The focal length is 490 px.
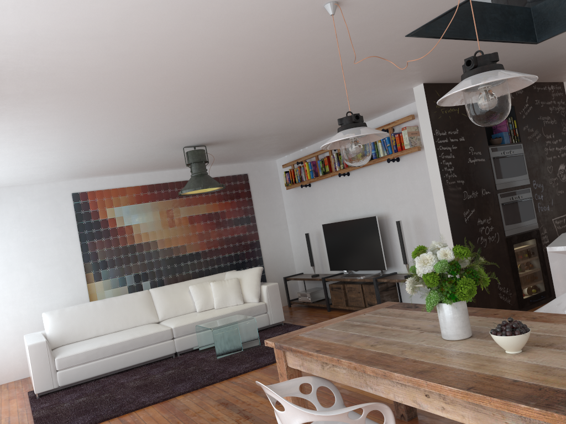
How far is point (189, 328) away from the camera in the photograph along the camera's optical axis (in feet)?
19.7

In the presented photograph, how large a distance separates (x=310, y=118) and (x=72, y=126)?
258cm

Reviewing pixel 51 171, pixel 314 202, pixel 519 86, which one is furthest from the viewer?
pixel 314 202

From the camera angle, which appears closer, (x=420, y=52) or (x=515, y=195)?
(x=420, y=52)

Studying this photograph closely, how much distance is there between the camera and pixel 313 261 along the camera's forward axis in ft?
24.8

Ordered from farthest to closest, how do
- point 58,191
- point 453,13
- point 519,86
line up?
point 58,191, point 453,13, point 519,86

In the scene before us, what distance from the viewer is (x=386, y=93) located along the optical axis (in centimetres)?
502

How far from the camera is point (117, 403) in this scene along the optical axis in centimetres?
449

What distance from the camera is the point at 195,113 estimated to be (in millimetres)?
4459

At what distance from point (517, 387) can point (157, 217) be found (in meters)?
6.45

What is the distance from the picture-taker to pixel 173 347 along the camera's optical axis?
589 cm

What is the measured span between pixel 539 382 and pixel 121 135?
4.23 m

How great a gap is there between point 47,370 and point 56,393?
0.88 feet

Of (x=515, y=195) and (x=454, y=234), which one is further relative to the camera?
(x=515, y=195)

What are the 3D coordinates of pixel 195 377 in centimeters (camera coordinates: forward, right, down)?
(489, -87, 165)

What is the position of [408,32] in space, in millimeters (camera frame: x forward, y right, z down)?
(3325, 853, -1220)

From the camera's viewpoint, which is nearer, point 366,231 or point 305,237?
point 366,231

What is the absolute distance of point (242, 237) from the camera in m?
8.08

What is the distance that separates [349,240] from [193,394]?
3186 mm

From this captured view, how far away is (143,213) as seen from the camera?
24.0ft

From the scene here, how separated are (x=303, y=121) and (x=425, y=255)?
12.1 feet

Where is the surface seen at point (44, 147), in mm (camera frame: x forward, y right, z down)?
(4708, -2291, -624)

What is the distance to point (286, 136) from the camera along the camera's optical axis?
6.46 meters
